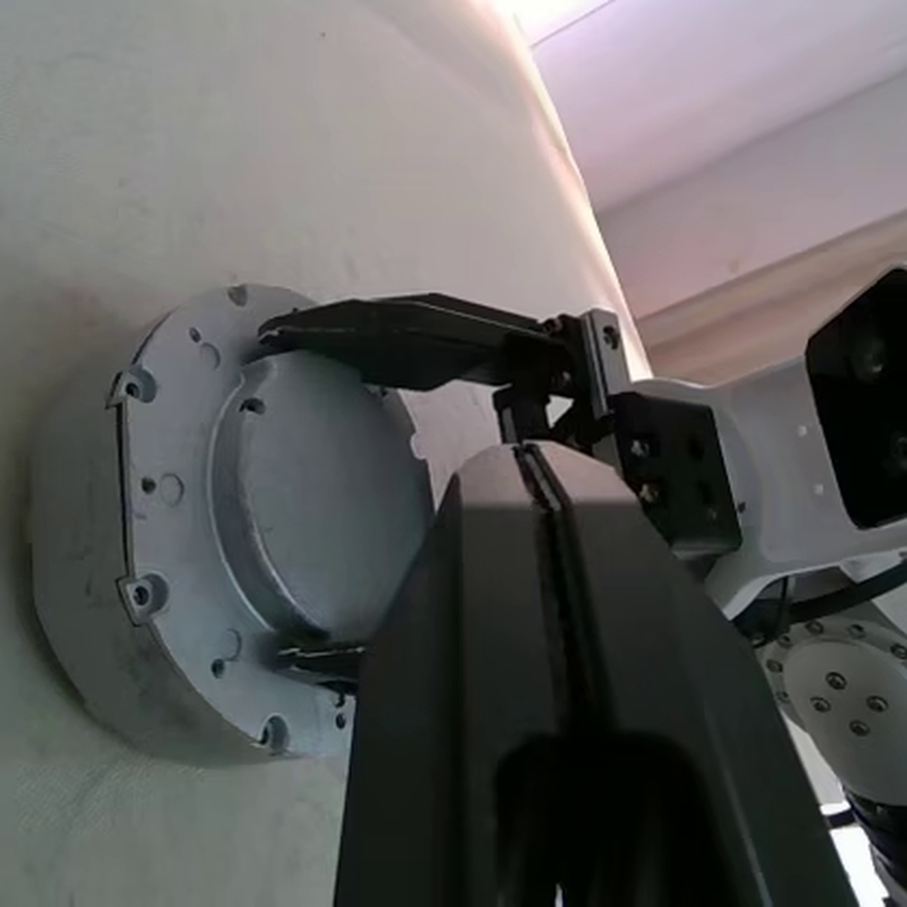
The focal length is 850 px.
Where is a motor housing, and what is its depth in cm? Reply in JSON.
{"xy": [182, 522], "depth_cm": 14.1}
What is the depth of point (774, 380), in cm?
18.9
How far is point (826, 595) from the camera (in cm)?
24.1
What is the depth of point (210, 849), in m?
0.160
